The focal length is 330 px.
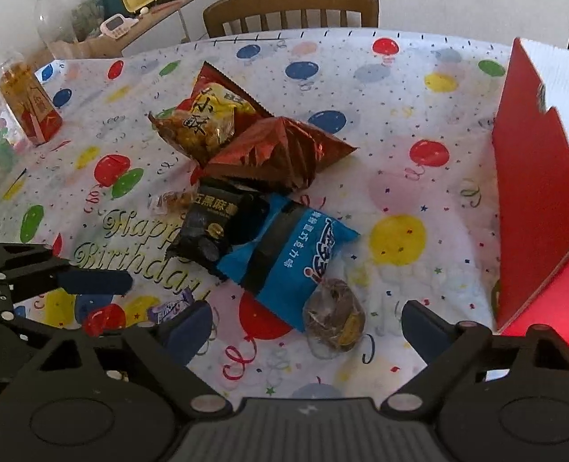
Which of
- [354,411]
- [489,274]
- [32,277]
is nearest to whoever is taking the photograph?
[354,411]

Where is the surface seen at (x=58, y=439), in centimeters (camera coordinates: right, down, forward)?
(-4.0, 3.6, 3.9)

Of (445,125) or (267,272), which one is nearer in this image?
(267,272)

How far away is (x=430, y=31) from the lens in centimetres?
93.0

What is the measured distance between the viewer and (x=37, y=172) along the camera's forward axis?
37.8cm

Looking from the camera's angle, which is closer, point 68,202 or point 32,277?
point 32,277

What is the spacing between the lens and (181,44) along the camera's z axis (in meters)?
0.555

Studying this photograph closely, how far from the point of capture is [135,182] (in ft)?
1.014

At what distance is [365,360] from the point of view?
7.03 inches

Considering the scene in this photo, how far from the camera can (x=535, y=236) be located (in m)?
0.137

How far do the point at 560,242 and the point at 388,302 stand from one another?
4.39 inches

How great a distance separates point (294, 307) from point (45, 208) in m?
0.333

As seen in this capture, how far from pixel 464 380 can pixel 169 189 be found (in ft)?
0.948

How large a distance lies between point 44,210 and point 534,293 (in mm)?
457

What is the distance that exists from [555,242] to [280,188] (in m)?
0.177

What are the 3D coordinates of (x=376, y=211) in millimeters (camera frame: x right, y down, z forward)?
(67, -14, 238)

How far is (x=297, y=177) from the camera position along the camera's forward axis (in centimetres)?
23.1

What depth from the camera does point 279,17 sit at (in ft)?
2.475

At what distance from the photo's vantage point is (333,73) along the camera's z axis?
0.379 meters

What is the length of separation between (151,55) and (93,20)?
0.465 metres

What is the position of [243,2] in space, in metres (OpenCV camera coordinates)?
(-0.114, -0.577, 0.700)

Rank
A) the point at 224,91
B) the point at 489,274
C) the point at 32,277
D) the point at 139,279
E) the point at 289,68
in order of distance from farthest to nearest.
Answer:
1. the point at 289,68
2. the point at 224,91
3. the point at 139,279
4. the point at 489,274
5. the point at 32,277

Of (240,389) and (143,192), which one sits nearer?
(240,389)
